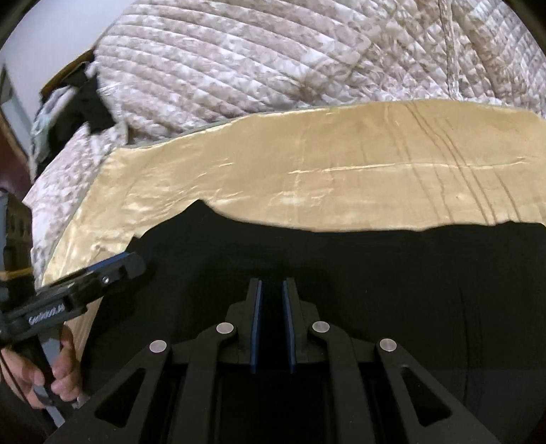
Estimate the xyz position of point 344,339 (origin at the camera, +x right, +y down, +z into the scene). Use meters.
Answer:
(0.026, 0.043, 0.068)

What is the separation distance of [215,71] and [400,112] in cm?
34.3

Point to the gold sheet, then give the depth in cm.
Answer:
(342, 162), 20.7 cm

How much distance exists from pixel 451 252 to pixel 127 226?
381mm

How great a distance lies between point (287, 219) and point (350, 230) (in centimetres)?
5.3

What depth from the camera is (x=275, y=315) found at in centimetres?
11.9

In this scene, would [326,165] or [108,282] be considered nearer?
[108,282]

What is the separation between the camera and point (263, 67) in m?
0.327

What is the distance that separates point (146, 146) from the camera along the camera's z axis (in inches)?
17.08

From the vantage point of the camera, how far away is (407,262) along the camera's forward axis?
111 mm

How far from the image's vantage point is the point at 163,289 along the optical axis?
15.7 centimetres

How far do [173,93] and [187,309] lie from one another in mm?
461

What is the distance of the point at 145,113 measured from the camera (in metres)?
0.419

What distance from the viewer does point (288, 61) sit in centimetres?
30.8

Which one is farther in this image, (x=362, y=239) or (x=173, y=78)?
(x=173, y=78)

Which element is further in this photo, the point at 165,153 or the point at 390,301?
the point at 165,153

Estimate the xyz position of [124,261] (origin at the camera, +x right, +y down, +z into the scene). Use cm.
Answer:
(-11.6, 3.0, 14.0)

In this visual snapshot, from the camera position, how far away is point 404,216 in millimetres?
144
